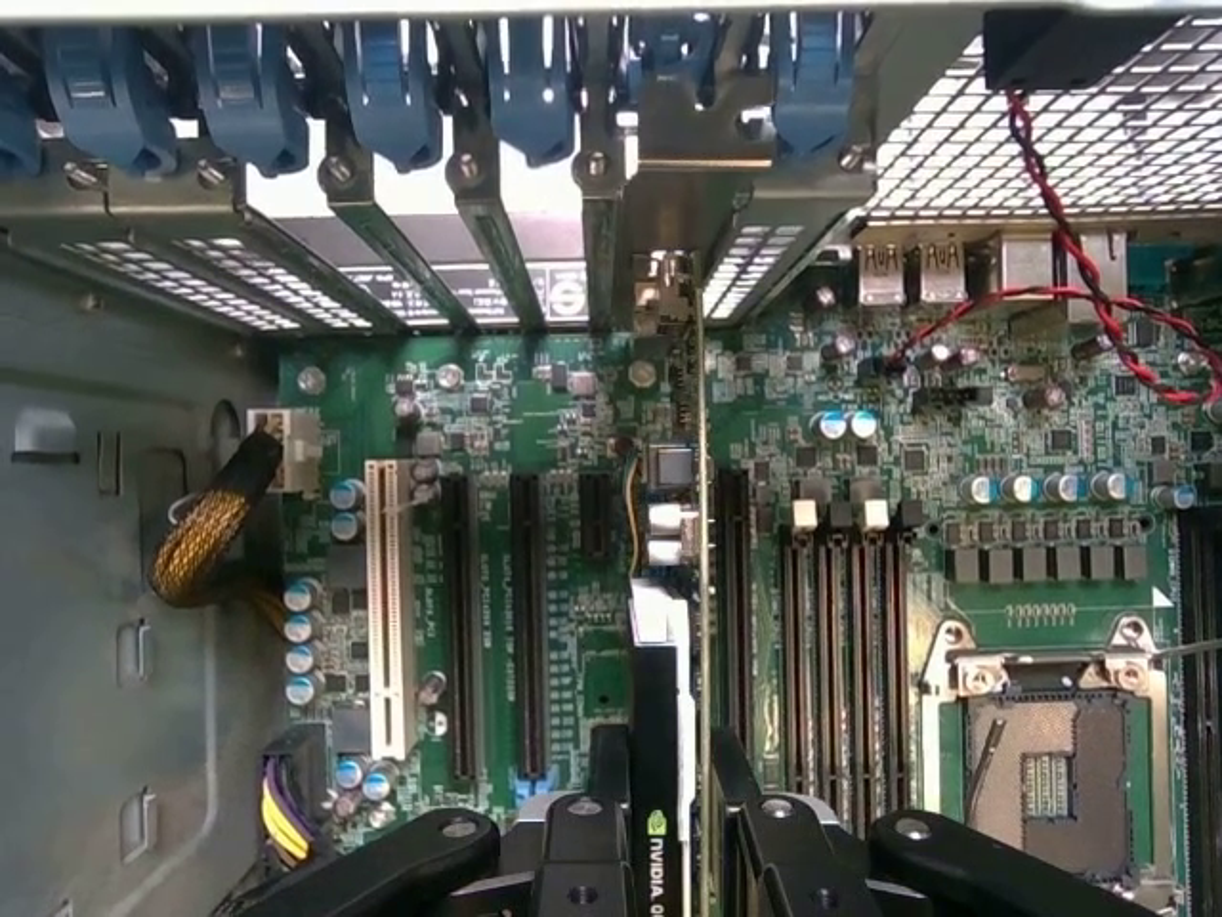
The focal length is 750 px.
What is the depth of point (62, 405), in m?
0.147
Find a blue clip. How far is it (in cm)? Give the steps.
Pixel: (394, 86)
Opposite edges: (347, 102), (434, 88)
Size in pixels = sqrt((434 - 347)**2 + (102 - 88)**2) = 88 px
Real size ~ 1.2 cm
Distance from the camera = focal length * real size / size in pixels = 750 * 1.2 / 88 = 10.2 cm
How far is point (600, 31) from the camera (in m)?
0.108
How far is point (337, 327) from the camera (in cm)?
21.4
